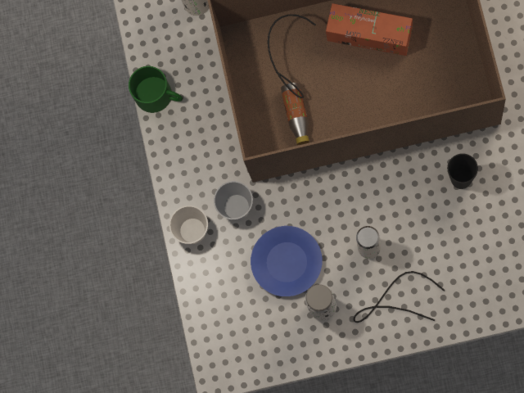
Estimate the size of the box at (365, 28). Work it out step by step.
Physical size ≈ 19.7 cm
Opposite edges: (327, 21), (409, 37)
Size in pixels = √((409 - 327)² + (37 - 21)²) = 84 px
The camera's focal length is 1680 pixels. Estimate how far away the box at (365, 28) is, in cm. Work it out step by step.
Depth = focal length × physical size / size in pixels = 1680 × 19.7 / 84 = 394.0 cm
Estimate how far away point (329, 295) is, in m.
3.746
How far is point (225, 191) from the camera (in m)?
3.920
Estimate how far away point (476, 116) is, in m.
3.824
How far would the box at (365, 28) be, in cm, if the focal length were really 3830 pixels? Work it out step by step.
Depth = focal length × physical size / size in pixels = 3830 × 19.7 / 84 = 898.2 cm
